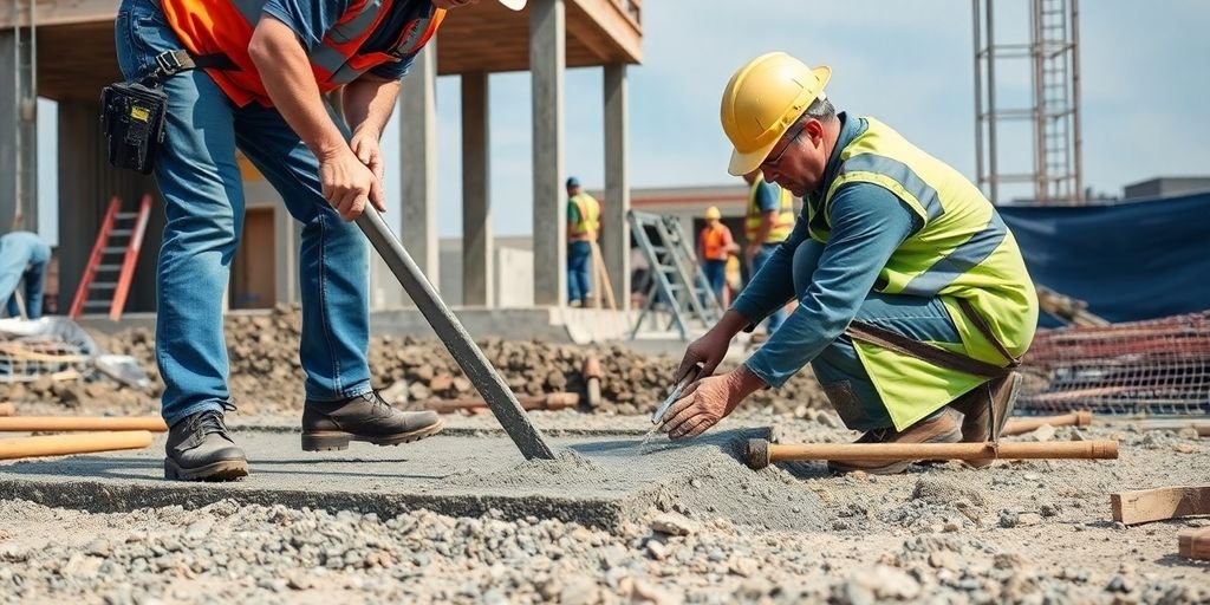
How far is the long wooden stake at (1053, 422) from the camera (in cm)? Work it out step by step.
Endpoints: (1003, 428), (1092, 417)
True size: about 38.5 cm
Size in the image = sqrt((1092 - 1003)^2 + (428 - 417)^2) = 90 px
Focal length: about 1190 px
Depth = focal length * true size / size in the image = 1190 * 38.5 / 90 = 509.1 cm
